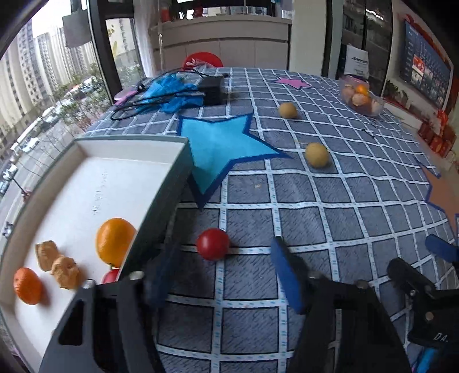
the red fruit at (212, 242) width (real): 22 mm
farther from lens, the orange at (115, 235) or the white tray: The white tray
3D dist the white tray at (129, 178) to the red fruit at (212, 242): 121 mm
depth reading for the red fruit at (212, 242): 110 mm
